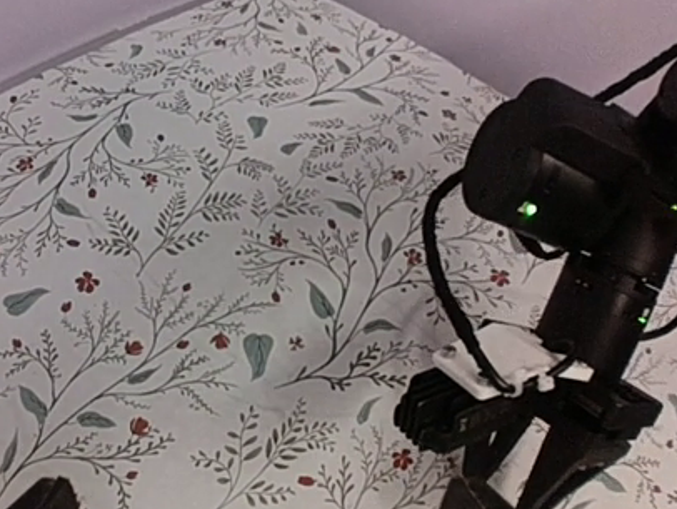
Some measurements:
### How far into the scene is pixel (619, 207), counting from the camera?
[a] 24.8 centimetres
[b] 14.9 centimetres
a

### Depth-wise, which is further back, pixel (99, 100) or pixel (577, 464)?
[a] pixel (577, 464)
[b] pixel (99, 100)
b

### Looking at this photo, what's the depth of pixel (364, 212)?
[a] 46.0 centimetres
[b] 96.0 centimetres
a

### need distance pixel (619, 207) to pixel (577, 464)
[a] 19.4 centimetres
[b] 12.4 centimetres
b

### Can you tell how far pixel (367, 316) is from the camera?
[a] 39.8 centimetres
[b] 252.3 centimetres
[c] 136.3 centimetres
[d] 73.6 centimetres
a

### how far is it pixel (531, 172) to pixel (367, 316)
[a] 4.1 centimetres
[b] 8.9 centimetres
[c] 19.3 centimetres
c

